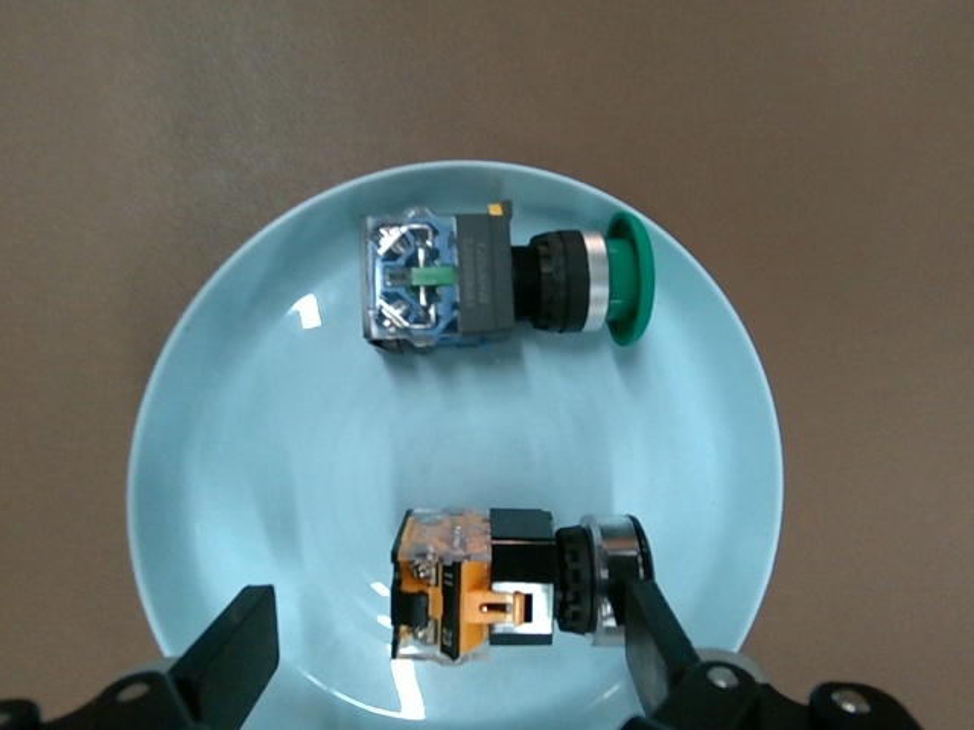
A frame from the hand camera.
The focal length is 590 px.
If the pale blue plate at (229, 502) were pushed a little toward the right edge of the frame, would it get farther from the centre?
no
Between saying the pale blue plate at (229, 502) is on the photo's right and saying it is on the photo's left, which is accurate, the first or the second?
the second
